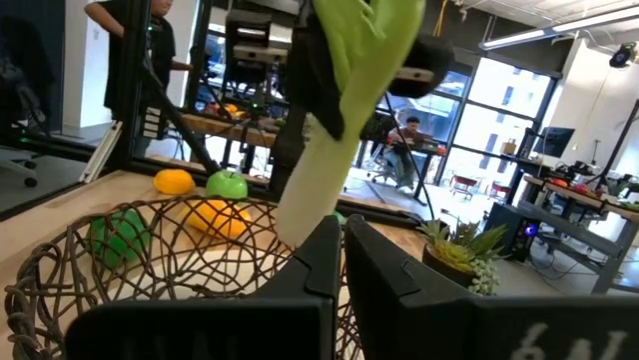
In this image, is the spot at pixel (x=622, y=185) over 2000 mm away from the camera?
A. Yes B. No

A.

In this image, is the spot at pixel (x=228, y=284) over 800 mm away from the camera?
A. No B. Yes

A.

In this image, is the spot at pixel (x=365, y=252) over 100 mm away from the camera?
A. Yes B. No

B.

